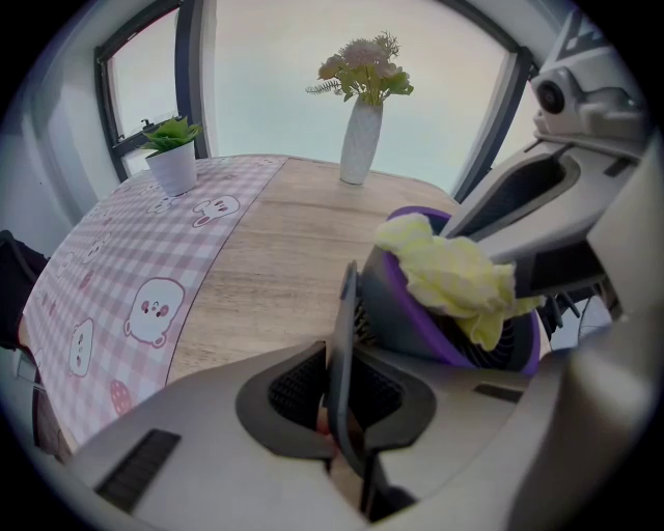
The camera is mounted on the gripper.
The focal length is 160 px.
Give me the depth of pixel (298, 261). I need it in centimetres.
17.7

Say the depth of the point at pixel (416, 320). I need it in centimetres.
7.0

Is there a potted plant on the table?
Yes, a small green plant in a white pot is on the table.

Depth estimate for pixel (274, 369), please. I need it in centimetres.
6.6

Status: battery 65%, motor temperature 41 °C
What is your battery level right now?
My battery level is 65%.

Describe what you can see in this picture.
Gripper parts are near a grey container with a purple rim and crumpled yellow material in it, beside a wooden table with a pink checked cloth, a potted plant and a white vase of flowers in front of large windows.

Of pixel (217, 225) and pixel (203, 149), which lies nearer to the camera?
pixel (217, 225)

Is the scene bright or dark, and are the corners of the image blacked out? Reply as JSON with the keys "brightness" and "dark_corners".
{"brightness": "bright", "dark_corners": true}

